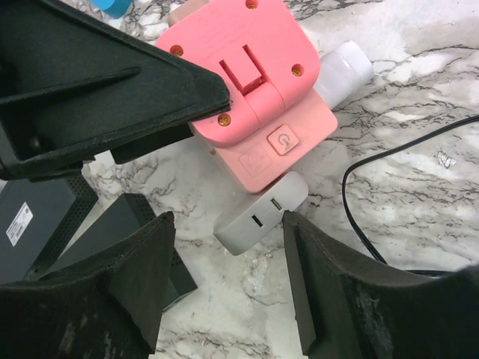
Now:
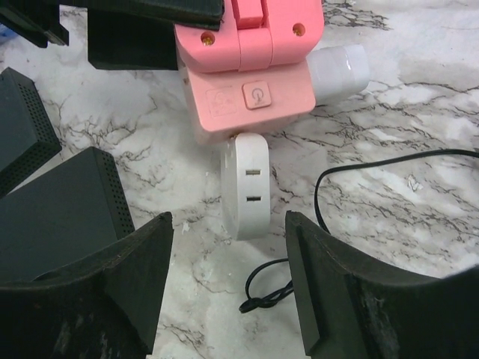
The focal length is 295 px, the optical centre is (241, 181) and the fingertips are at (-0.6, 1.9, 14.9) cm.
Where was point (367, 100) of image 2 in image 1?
[376, 83]
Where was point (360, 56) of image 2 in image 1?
[356, 53]
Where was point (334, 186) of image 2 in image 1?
[362, 180]
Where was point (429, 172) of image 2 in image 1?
[460, 144]
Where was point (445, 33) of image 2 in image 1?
out of view
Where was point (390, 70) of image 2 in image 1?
[394, 45]
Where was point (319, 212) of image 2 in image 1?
[349, 209]
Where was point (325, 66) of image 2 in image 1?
[328, 78]
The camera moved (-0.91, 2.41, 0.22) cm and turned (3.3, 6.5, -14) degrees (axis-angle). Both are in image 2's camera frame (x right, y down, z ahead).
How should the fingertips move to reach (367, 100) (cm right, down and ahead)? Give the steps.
Same point in image 1: (376, 83)
Lens distortion: small
Without the rotation = (376, 83) rotated by (-3.3, -6.5, 14) degrees = (352, 135)
Shift in y = 135 - 100 = 35 px
Pixels from centre = 135 - 181 = -46 px
Depth = (focal length * move down - pixels from centre * move ahead) / shift = (295 * 2.41 - (-46) * 0.22) / 35 = (710.95 - (-10.12)) / 35 = 721.07 / 35 = 20.6 cm
Right of the camera = (x - centre x) * depth / focal length = (367 - 241) * 20.6 / 295 = 8.8 cm
Down from the camera = (y - centre y) * depth / focal length = (100 - 181) * 20.6 / 295 = -5.7 cm
Offset = (right, down, depth) - fingertips = (8.8, -5.7, 20.6) - (-0.6, 1.9, 14.9) = (9.4, -7.6, 5.7) cm
Between the fingers? no
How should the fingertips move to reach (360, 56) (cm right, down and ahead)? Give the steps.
Same point in image 1: (356, 53)
Lens distortion: small
Without the rotation = (356, 53) rotated by (-3.3, -6.5, 14) degrees = (341, 103)
Shift in y = 103 - 56 = 47 px
Pixels from centre = 103 - 181 = -78 px
Depth = (focal length * move down - pixels from centre * move ahead) / shift = (295 * 2.41 - (-78) * 0.22) / 47 = (710.95 - (-17.16)) / 47 = 728.11 / 47 = 15.5 cm
Right of the camera = (x - centre x) * depth / focal length = (360 - 241) * 15.5 / 295 = 6.3 cm
Down from the camera = (y - centre y) * depth / focal length = (56 - 181) * 15.5 / 295 = -6.6 cm
Offset = (right, down, depth) - fingertips = (6.3, -6.6, 15.5) - (-0.6, 1.9, 14.9) = (6.9, -8.5, 0.6) cm
Between the fingers? no
